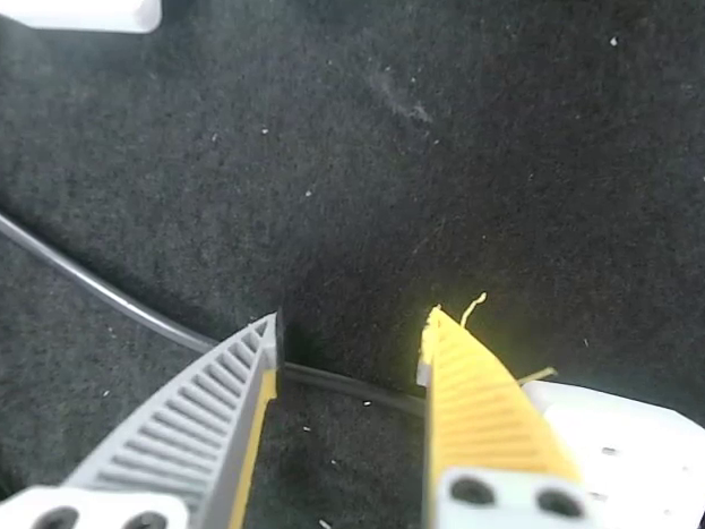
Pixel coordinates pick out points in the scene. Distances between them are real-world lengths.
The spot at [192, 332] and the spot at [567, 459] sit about 8.6 cm from each other.
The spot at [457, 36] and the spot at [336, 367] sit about 8.8 cm from each other.
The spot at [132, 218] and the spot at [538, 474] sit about 10.0 cm from each other.
